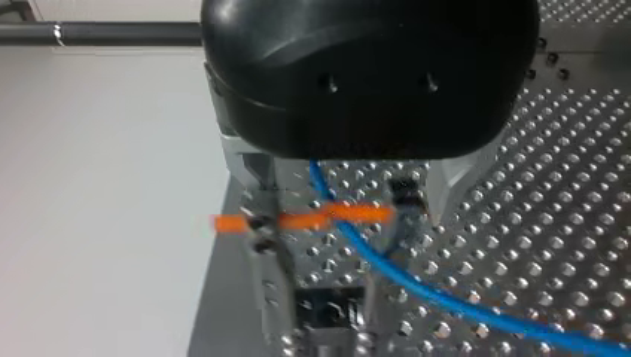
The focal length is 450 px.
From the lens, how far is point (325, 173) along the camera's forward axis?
327 mm

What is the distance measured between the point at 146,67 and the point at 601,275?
1.526 ft

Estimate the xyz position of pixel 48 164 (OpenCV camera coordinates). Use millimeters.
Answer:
(-226, -23, 377)

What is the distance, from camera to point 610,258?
0.278 meters

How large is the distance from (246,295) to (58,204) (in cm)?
18.3

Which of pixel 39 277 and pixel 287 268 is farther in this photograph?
pixel 39 277

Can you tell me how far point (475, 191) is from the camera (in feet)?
1.027

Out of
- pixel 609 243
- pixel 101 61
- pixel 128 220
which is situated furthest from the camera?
pixel 101 61

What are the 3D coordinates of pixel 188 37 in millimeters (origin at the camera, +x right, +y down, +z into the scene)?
(-159, -186, 545)

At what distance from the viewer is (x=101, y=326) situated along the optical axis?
0.266 metres

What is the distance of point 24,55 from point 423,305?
1.730ft

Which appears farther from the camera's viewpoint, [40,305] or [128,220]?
[128,220]

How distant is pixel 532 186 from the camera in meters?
0.317

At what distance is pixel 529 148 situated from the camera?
13.66 inches

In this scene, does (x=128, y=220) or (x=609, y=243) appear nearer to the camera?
(x=609, y=243)

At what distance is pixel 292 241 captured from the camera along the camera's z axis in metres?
0.283

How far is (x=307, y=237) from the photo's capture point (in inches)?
11.23

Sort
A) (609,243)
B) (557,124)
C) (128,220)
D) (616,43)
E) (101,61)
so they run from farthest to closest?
(101,61) > (616,43) > (557,124) > (128,220) > (609,243)

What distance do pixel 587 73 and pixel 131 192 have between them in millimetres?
414

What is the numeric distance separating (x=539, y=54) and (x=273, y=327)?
43.9 cm

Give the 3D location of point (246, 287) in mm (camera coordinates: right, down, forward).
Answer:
(-43, 55, 261)

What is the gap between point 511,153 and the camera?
0.340 meters

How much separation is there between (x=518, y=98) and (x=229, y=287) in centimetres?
29.3
